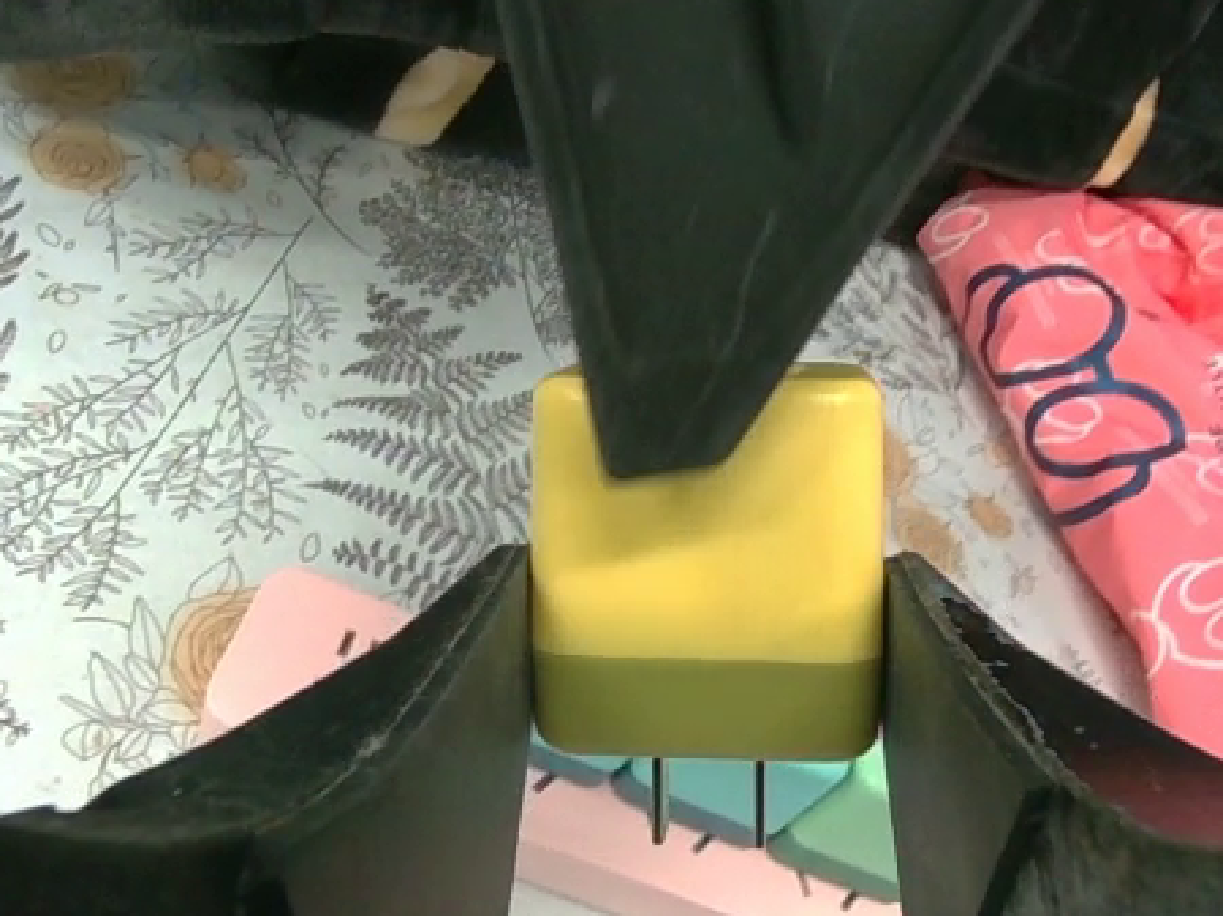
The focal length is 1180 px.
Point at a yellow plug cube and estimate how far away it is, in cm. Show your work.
Position in the image: (705, 569)
Edges: (531, 562), (881, 562)
Size in pixels = 881 - 531 = 350 px
Actual size ~ 3.9 cm
Depth = focal length * actual size / size in pixels = 1180 * 3.9 / 350 = 13.1 cm
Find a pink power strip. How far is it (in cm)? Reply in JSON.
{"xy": [713, 895], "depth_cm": 28.0}
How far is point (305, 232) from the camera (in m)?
0.383
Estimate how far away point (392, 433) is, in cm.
35.1
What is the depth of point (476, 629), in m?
0.113
